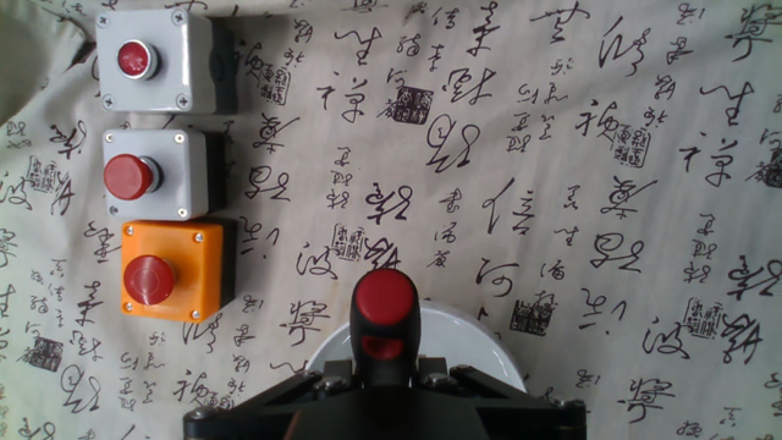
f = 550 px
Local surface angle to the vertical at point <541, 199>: 90 degrees
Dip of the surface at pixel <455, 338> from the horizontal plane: 19 degrees
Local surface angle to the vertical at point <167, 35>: 88 degrees
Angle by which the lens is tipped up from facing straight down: 11 degrees
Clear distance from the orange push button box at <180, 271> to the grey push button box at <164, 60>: 88mm
